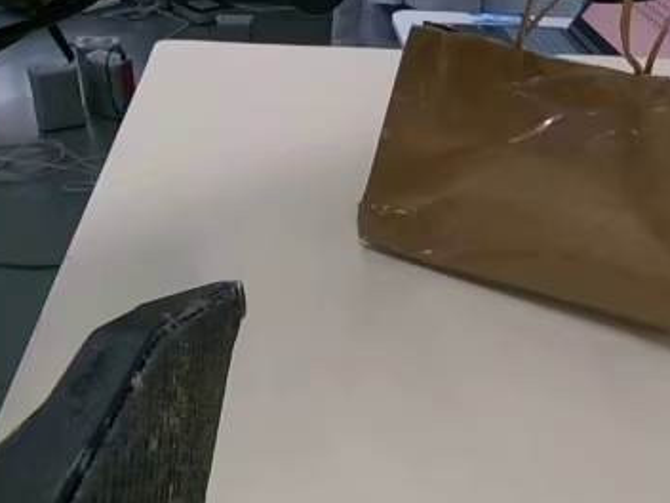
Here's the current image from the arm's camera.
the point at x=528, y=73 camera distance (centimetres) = 38.7
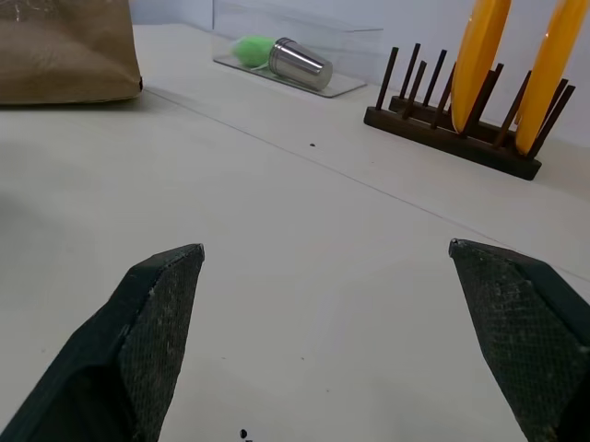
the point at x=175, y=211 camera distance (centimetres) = 24.2
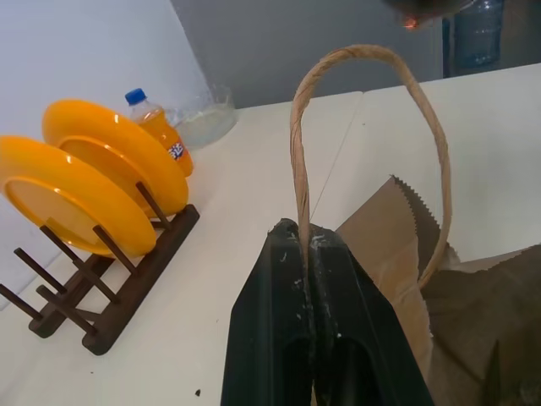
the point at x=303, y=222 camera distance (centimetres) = 8.7
